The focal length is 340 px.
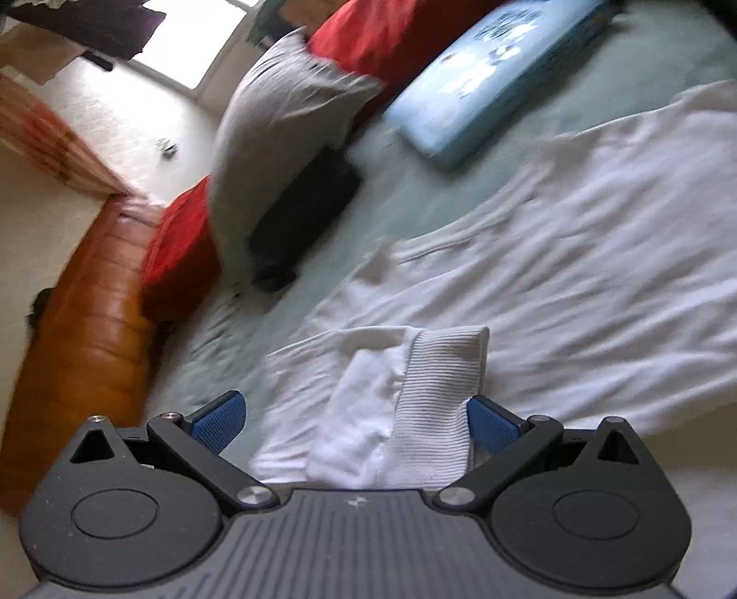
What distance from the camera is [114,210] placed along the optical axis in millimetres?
1267

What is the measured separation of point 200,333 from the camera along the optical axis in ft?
2.496

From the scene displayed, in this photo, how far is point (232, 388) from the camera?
45.7 centimetres

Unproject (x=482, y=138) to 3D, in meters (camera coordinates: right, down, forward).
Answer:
(0.107, -0.151, 0.248)

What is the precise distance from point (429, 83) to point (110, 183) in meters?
1.608

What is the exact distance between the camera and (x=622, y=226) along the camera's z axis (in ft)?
0.412

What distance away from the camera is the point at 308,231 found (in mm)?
433

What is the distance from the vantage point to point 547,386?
0.130 meters

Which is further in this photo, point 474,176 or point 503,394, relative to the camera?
point 474,176

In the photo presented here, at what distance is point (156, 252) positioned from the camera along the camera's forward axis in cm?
96.9

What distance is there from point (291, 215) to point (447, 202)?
257 millimetres

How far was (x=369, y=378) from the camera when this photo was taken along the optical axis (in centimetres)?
22.2

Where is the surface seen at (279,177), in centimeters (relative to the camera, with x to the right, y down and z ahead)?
(-11.3, -20.6, 46.8)

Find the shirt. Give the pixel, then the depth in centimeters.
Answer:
(599, 277), 12.6 centimeters

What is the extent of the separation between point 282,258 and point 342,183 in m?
0.129

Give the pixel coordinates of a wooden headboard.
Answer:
(83, 332)

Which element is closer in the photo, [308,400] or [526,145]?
[526,145]

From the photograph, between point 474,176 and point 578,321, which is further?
point 474,176

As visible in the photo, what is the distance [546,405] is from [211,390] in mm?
518
